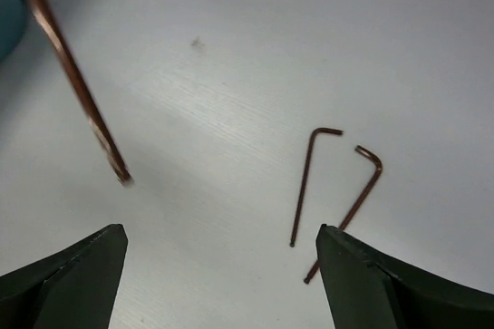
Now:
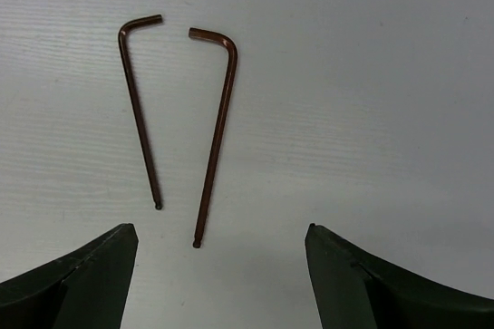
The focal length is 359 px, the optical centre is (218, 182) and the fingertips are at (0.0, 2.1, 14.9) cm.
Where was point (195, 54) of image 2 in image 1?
[354, 163]
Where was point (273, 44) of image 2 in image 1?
[407, 175]
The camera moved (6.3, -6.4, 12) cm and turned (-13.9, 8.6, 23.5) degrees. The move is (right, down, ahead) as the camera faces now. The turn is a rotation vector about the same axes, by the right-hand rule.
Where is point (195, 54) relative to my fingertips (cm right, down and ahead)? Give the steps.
In image 1: (354, 163)
Lens distortion: small
With the camera's turn undone = (354, 163) rotated by (13.9, -8.6, -23.5) degrees = (266, 34)
Parallax in x = 266 − 195 = 71 px
Pixels from centre = 266 − 218 = 48 px
Depth = (focal length × move right − pixels from centre × move ahead) ÷ parallax = (359 × 6.3 − 48 × 12) ÷ 71 = (2261.7 − 576) ÷ 71 = 1685.7 ÷ 71 = 23.7 cm
Right of the camera = (x − centre x) × depth ÷ focal length = (195 − 218) × 23.7 ÷ 359 = -1.5 cm
Down from the camera = (y − centre y) × depth ÷ focal length = (54 − 182) × 23.7 ÷ 359 = -8.5 cm
From the fingertips = (right, down, depth) − fingertips = (-1.5, -8.5, 23.7) − (0.0, 2.1, 14.9) = (-1.5, -10.6, 8.8) cm
Would closing now pinch that exact spot? no
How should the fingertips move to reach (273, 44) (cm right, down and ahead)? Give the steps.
In image 1: (407, 175)
Lens distortion: small
With the camera's turn undone = (407, 175) rotated by (13.9, -8.6, -23.5) degrees = (317, 26)
Parallax in x = 317 − 273 = 44 px
Pixels from centre = 317 − 218 = 99 px
Depth = (focal length × move right − pixels from centre × move ahead) ÷ parallax = (359 × 6.3 − 99 × 12) ÷ 44 = (2261.7 − 1188) ÷ 44 = 1073.7 ÷ 44 = 24.4 cm
Right of the camera = (x − centre x) × depth ÷ focal length = (273 − 218) × 24.4 ÷ 359 = 3.7 cm
Down from the camera = (y − centre y) × depth ÷ focal length = (44 − 182) × 24.4 ÷ 359 = -9.4 cm
From the fingertips = (right, down, depth) − fingertips = (3.7, -9.4, 24.4) − (0.0, 2.1, 14.9) = (3.7, -11.5, 9.5) cm
Would closing now pinch that exact spot? no
